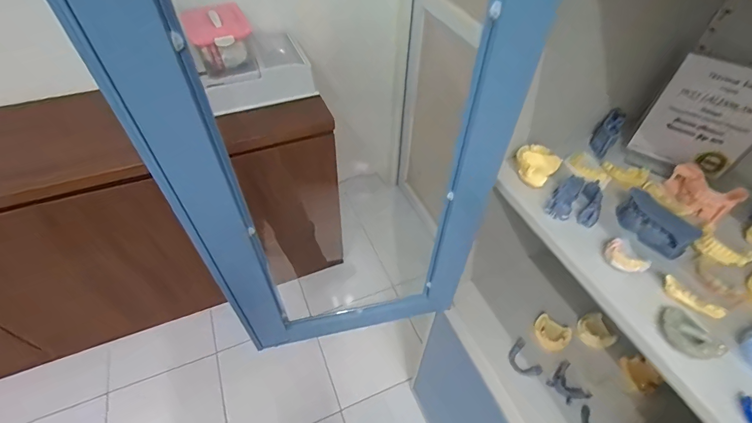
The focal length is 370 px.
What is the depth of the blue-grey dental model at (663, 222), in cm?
49.4
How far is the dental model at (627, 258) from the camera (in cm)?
46.2
